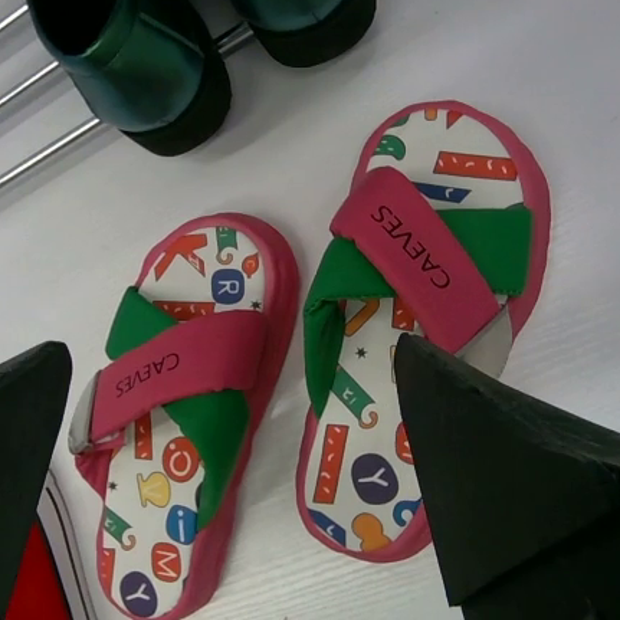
### Was the camera aimed too far right to have the dark teal shoe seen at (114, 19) centred?
Yes

### Which image half, right or left, should the arm drop a lid in so it shares a side with the dark teal shoe?
Left

### From the camera's view, to which side is the sole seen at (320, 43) displaced from the gripper, right or left?
Right

